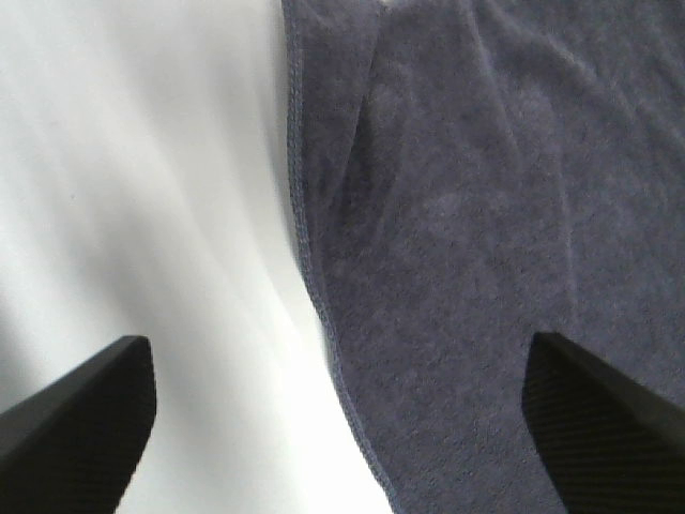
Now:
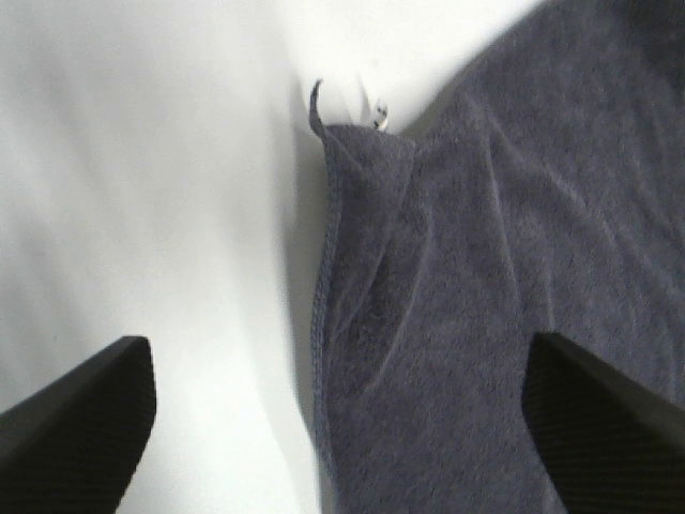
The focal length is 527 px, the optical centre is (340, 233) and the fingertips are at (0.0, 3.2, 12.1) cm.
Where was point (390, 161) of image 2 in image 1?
[354, 14]
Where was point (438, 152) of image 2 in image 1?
[409, 9]
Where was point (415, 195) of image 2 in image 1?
[390, 55]
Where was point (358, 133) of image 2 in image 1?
out of view
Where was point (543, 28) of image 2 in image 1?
out of view
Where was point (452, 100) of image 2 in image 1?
out of view
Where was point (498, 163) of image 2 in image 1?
[487, 30]
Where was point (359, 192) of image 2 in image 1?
[320, 42]
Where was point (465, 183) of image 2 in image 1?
[446, 46]
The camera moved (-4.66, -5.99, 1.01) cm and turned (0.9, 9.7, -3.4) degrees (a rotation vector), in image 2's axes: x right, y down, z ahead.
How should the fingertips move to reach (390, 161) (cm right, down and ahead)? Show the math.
Same point in image 1: (354, 14)
Lens distortion: small
Corrected for the turn = (354, 14) rotated by (-0.9, -9.7, 3.4) degrees = (277, 21)
Shift in y = 21 − 161 = -140 px
Pixels from centre = 21 − 233 = -212 px
Depth = (focal length × move down − pixels from centre × move ahead) ÷ shift = (527 × (-5.99) − (-212) × 1.01) ÷ (-140) = (-3156.73 − (-214.12)) ÷ (-140) = -2942.61 ÷ (-140) = 21.0 cm
Right of the camera = (x − centre x) × depth ÷ focal length = (390 − 340) × 21.0 ÷ 527 = 2.0 cm
Down from the camera = (y − centre y) × depth ÷ focal length = (161 − 233) × 21.0 ÷ 527 = -2.9 cm
Offset = (right, down, depth) − fingertips = (2.0, -2.9, 21.0) − (0.0, 3.2, 12.1) = (2.0, -6.1, 8.9) cm
Between the fingers? no
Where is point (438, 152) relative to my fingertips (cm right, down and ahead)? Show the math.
Same point in image 1: (409, 9)
Lens distortion: small
Corrected for the turn = (409, 9) rotated by (-0.9, -9.7, 3.4) degrees = (332, 23)
Shift in y = 23 − 152 = -129 px
Pixels from centre = 23 − 233 = -210 px
Depth = (focal length × move down − pixels from centre × move ahead) ÷ shift = (527 × (-5.99) − (-210) × 1.01) ÷ (-129) = (-3156.73 − (-212.1)) ÷ (-129) = -2944.63 ÷ (-129) = 22.8 cm
Right of the camera = (x − centre x) × depth ÷ focal length = (438 − 340) × 22.8 ÷ 527 = 4.2 cm
Down from the camera = (y − centre y) × depth ÷ focal length = (152 − 233) × 22.8 ÷ 527 = -3.5 cm
Offset = (right, down, depth) − fingertips = (4.2, -3.5, 22.8) − (0.0, 3.2, 12.1) = (4.2, -6.7, 10.7) cm
Between the fingers? no
